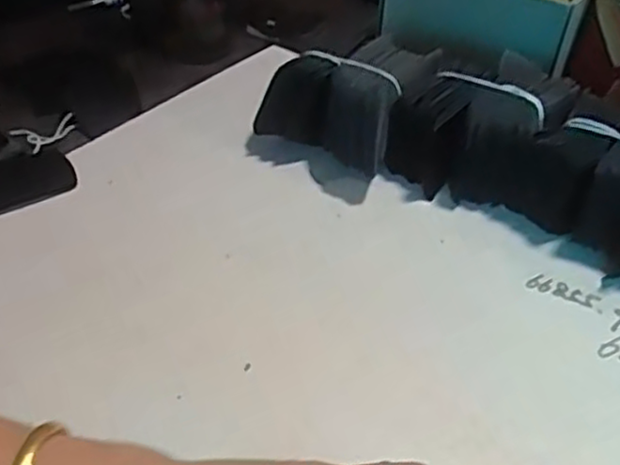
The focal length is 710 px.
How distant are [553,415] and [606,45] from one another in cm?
39.5

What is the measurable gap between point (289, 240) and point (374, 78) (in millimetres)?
155

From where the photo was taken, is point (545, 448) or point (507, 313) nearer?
point (545, 448)

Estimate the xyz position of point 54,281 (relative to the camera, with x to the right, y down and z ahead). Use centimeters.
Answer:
(-19.8, 3.8, 53.4)

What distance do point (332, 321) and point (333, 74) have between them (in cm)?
21.6

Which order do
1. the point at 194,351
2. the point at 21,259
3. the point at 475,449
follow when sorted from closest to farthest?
the point at 475,449 → the point at 194,351 → the point at 21,259

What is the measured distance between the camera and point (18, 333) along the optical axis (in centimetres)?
50.6

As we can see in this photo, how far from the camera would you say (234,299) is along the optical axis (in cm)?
51.2

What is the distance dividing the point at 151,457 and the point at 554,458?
25.6cm

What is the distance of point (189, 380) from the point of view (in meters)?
0.458

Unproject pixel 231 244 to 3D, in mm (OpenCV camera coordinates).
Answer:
(-62, 10, 554)

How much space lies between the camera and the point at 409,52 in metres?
0.636

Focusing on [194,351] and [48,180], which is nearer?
[194,351]

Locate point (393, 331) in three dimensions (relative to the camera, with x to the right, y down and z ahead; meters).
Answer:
(0.056, 0.069, 0.497)

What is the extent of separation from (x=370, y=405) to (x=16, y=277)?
290 millimetres

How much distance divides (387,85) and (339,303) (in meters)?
0.197

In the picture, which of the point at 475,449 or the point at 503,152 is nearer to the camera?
the point at 475,449

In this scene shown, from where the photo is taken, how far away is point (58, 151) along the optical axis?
2.072 feet

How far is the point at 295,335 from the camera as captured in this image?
49.0cm

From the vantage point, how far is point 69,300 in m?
0.520

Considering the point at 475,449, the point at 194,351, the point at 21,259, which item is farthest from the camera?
the point at 21,259

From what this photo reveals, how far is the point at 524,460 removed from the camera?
1.385ft

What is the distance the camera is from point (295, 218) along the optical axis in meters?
0.573
